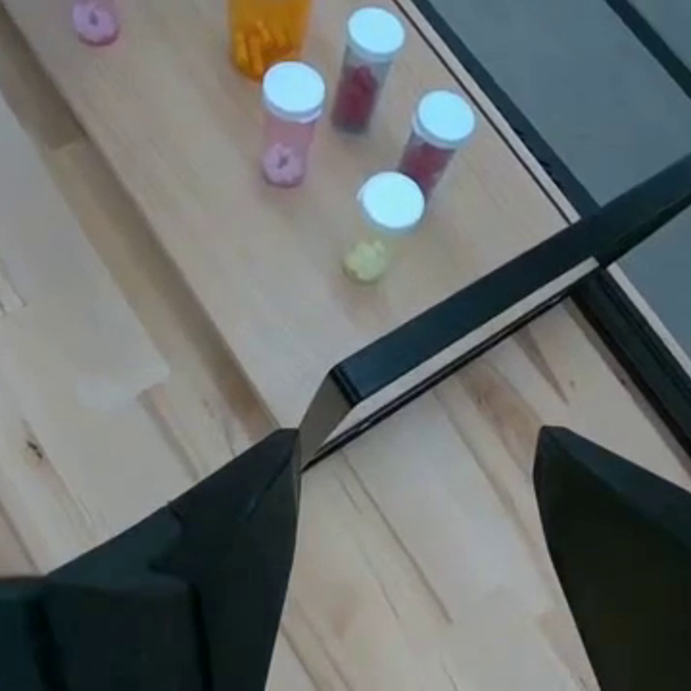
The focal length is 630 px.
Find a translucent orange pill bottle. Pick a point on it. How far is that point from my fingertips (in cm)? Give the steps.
Where the fingertips would meet: pixel (423, 452), depth ≈ 10.9 cm
Translucent orange pill bottle: pixel (263, 48), depth ≈ 32.0 cm
Ahead = object depth − fingertip depth = 32.0 − 10.9 = 21.1 cm
Right of the fingertips ≈ -6.2 cm
Down from the fingertips ≈ -17.2 cm
Straight-line distance = √(ahead² + right² + down²) = √(21.1² + (-6.2)² + (-17.2)²) = 27.9 cm
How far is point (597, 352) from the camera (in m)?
0.378
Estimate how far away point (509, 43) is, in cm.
161.7
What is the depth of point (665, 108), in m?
1.640
